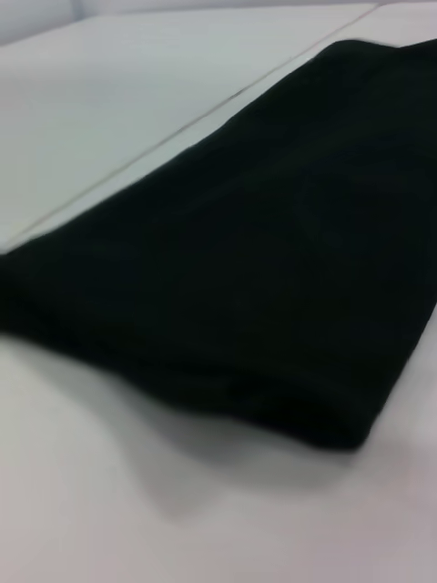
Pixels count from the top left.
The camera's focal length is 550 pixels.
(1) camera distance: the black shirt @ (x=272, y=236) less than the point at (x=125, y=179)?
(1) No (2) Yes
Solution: (2) Yes
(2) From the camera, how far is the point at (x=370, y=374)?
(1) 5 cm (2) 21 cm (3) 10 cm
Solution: (2) 21 cm
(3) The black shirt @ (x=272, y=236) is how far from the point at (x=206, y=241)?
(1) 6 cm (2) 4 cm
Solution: (2) 4 cm
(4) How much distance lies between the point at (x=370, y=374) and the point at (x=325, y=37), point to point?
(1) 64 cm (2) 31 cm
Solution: (1) 64 cm
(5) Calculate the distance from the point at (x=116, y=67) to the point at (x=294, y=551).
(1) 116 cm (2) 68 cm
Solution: (2) 68 cm
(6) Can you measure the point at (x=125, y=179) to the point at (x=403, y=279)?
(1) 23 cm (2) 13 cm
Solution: (1) 23 cm
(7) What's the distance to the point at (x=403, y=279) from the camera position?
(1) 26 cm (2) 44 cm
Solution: (1) 26 cm
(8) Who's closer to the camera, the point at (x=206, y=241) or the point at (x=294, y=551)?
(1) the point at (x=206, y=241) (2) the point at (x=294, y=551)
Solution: (2) the point at (x=294, y=551)
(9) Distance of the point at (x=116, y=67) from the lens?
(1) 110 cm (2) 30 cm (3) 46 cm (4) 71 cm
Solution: (4) 71 cm
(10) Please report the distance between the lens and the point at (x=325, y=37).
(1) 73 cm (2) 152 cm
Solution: (1) 73 cm
